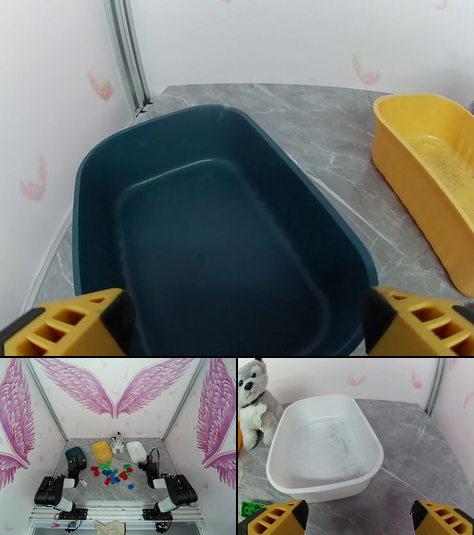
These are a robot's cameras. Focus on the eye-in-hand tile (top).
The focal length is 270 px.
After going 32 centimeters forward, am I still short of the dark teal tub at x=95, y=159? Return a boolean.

False

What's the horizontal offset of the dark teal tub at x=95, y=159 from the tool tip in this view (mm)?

Left by 146 millimeters.

